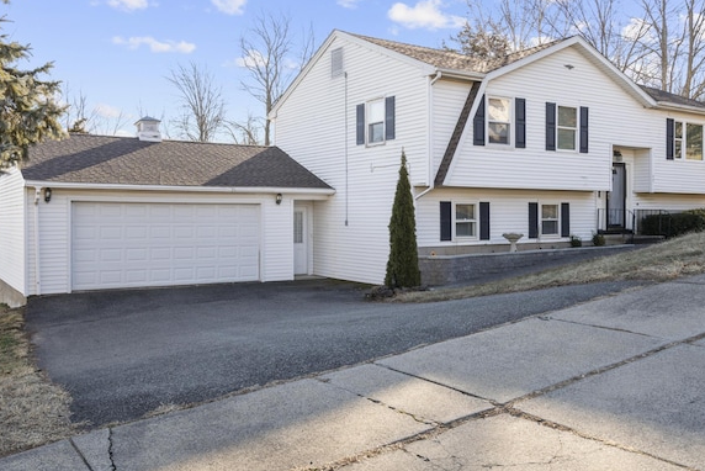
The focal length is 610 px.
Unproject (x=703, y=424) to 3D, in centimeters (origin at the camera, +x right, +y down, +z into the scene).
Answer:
(249, 134, 426)

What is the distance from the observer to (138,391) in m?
6.03

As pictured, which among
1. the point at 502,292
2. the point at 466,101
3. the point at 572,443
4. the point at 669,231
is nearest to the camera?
the point at 572,443

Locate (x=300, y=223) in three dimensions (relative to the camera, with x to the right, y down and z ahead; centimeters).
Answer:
(-164, -37, 1904)

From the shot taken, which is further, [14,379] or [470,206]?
[470,206]

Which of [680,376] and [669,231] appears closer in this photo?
[680,376]

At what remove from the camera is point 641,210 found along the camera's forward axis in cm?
2011

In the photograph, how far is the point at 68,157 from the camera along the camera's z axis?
15773 millimetres

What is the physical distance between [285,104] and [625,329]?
15830mm

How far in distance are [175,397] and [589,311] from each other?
203 inches

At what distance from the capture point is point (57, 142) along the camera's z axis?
16669 millimetres

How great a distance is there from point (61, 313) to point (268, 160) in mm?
8481

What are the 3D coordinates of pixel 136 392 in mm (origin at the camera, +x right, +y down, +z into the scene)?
(-2120, 1541, 5998)

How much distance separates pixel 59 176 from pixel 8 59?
408 centimetres

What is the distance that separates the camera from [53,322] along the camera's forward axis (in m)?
11.5

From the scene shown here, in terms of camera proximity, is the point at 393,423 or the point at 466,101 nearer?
the point at 393,423

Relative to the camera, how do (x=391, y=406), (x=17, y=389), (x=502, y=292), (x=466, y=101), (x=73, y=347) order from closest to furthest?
(x=391, y=406) < (x=17, y=389) < (x=73, y=347) < (x=502, y=292) < (x=466, y=101)

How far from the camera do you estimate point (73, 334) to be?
10151 mm

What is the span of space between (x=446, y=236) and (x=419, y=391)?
36.4 feet

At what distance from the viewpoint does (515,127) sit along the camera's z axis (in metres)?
16.0

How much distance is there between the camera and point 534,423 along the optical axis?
449 cm

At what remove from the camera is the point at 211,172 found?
16.9m

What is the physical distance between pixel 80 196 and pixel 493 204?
421 inches
